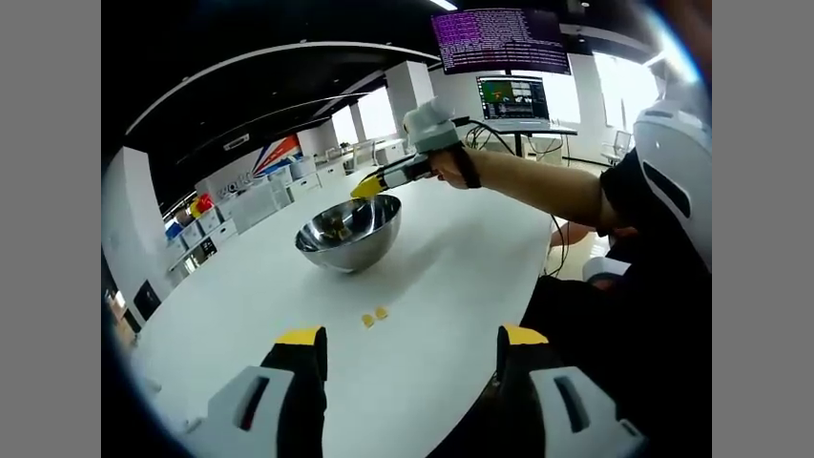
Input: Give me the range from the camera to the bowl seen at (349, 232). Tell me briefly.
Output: The depth is 38.4 centimeters.
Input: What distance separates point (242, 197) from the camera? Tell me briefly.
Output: 101.5 centimeters from the camera.
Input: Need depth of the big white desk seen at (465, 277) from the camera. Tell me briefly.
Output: Approximately 28.7 centimeters.
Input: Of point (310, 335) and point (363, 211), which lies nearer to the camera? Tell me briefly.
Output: The nearer one is point (310, 335).
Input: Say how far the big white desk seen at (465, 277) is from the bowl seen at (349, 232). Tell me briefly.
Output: I get 23.4 centimeters.
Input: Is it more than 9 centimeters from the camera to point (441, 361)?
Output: yes
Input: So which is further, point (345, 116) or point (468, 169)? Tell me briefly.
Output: Point (345, 116), it's more distant.
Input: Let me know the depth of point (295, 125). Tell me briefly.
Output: Roughly 540.3 centimeters from the viewpoint.
